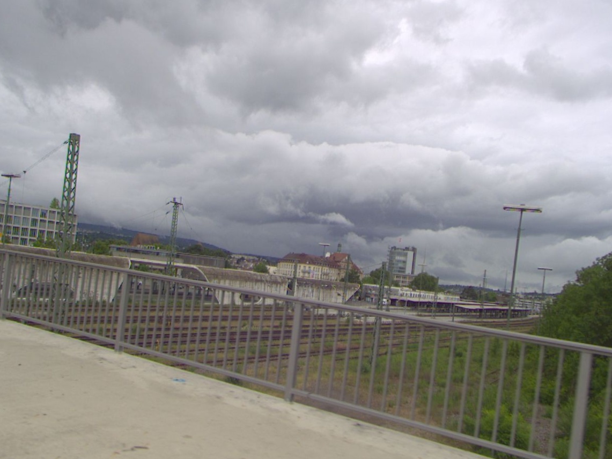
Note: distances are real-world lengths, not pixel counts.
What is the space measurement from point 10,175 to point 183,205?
38.6 meters

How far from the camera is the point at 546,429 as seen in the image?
1454 inches

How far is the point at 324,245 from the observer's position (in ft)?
219

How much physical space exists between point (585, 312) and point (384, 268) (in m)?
19.9

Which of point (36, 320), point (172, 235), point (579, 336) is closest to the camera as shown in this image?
point (36, 320)

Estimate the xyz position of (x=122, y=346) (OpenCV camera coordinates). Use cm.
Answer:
(-217, 132, 612)

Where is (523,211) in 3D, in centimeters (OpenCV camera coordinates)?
(948, -72, 2342)

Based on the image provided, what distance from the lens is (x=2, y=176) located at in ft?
116

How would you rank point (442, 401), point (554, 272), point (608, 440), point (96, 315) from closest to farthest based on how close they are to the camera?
point (96, 315)
point (608, 440)
point (442, 401)
point (554, 272)

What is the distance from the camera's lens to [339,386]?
44.0m

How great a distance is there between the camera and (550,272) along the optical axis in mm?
61010

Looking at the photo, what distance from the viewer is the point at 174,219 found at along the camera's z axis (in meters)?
72.3

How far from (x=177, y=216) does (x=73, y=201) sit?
45959 mm

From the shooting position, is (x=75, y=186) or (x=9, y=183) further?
(x=9, y=183)

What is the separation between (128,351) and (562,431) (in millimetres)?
35518

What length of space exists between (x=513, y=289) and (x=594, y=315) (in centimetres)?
2998

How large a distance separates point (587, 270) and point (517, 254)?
197ft

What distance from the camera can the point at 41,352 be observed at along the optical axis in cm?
646

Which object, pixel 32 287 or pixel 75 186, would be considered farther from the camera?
pixel 75 186

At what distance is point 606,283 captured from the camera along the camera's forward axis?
6123 cm

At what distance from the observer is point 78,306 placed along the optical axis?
22.4 feet

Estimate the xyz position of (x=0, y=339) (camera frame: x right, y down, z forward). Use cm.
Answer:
(-409, 142, 693)

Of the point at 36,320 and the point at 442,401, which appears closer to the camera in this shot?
the point at 36,320
